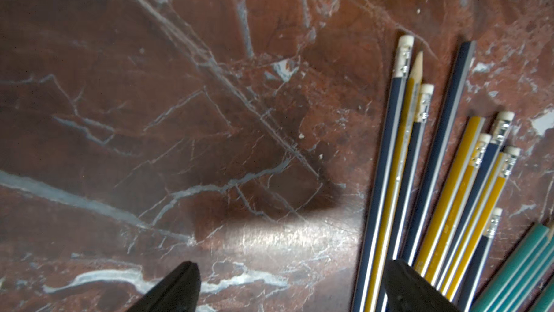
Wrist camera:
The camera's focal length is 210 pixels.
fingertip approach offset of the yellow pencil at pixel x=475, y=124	5 cm
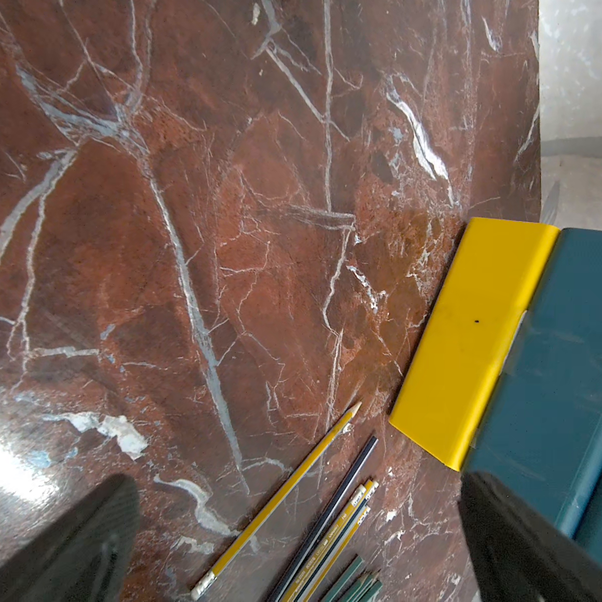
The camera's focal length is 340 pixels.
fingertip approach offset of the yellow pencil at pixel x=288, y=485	11 cm
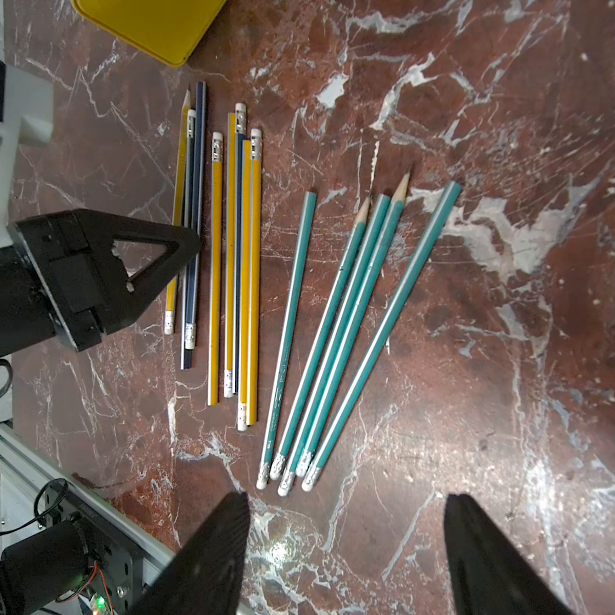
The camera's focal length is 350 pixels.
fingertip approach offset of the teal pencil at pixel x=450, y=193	11 cm
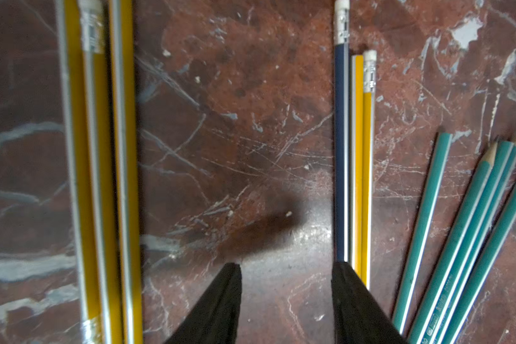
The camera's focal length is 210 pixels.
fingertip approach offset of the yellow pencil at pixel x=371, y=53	5 cm
